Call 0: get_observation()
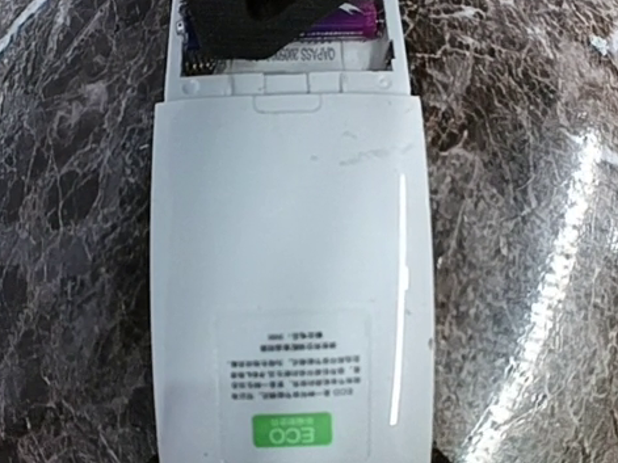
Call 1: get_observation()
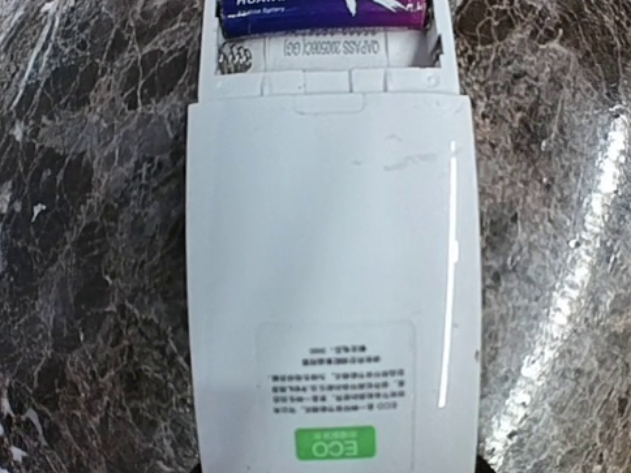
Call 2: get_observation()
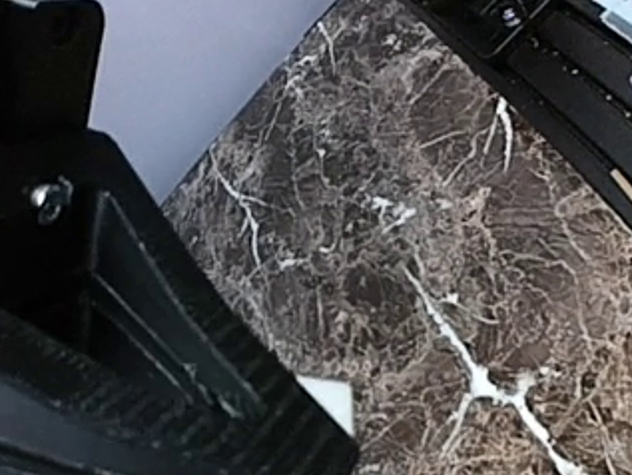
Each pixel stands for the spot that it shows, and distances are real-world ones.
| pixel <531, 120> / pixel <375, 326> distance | 0.160 m |
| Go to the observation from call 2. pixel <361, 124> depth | 0.522 m |
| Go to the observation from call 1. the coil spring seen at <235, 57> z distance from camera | 0.086 m |
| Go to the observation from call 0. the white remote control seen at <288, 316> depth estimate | 0.081 m |
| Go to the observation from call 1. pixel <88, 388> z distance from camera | 0.103 m |
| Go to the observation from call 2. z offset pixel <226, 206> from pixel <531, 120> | 0.215 m |
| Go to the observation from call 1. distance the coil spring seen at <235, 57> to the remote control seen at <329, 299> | 0.052 m |
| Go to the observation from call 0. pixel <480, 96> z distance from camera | 0.101 m |
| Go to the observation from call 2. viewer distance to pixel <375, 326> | 0.424 m |
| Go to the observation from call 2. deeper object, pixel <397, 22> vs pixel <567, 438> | pixel <397, 22> |
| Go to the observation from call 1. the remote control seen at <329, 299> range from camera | 0.078 m |
